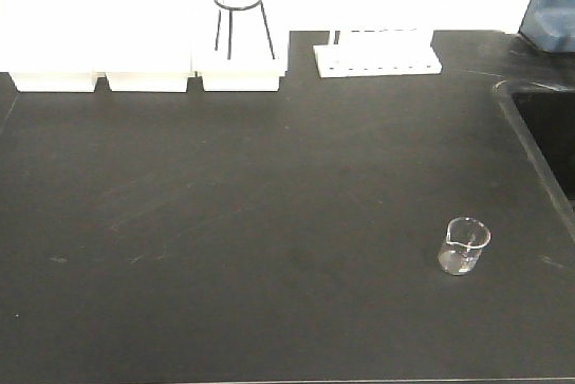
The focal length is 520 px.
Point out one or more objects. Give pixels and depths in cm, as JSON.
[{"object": "white test tube rack", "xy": [360, 51], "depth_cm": 93.8}, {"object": "black wire tripod stand", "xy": [229, 21], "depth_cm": 100.4}, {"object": "blue plastic container", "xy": [552, 25], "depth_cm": 97.2}]
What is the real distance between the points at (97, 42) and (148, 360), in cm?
56.1
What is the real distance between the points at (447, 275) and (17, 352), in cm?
51.6
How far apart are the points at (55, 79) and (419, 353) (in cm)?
72.9
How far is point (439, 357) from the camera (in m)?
0.581
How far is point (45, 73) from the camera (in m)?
0.859
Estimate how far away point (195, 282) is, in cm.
64.1
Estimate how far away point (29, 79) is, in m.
0.877
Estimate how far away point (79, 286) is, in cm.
64.2
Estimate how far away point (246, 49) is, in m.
0.993
